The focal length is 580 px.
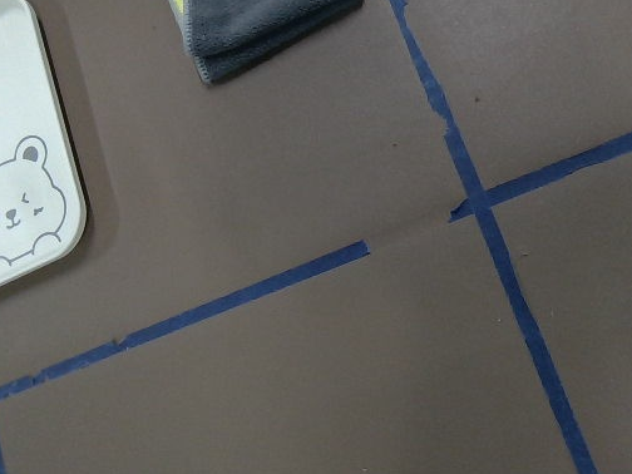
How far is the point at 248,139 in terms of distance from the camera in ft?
1.276

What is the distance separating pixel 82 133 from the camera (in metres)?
0.438

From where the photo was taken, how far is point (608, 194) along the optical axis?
1.019 ft

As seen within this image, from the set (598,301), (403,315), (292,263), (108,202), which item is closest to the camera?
(598,301)

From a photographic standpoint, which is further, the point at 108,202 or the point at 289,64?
the point at 108,202

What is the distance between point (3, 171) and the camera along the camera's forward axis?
46.0 centimetres

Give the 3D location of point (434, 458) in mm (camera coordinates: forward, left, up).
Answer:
(333, -68, -127)

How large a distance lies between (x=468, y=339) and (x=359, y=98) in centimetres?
16.1

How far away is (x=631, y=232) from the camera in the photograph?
30.6 cm

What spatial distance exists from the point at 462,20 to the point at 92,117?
27.4 centimetres

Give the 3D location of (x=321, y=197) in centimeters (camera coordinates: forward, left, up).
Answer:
(36.8, -0.4, 2.5)

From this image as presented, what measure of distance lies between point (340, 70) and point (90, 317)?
0.248 m

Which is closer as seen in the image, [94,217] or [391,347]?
[391,347]

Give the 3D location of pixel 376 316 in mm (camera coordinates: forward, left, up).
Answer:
(351, -37, -48)

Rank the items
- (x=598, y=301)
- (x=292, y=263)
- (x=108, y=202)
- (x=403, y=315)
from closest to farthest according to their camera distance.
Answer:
(x=598, y=301) → (x=403, y=315) → (x=292, y=263) → (x=108, y=202)

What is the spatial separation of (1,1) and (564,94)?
43.1cm

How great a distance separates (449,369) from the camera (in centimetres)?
33.4

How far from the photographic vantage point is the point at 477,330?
33.0 centimetres

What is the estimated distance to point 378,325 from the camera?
350mm

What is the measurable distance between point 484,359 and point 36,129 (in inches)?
14.44

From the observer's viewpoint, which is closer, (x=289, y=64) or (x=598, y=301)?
(x=598, y=301)

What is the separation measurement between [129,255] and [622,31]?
342mm

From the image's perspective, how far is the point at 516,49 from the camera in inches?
13.08
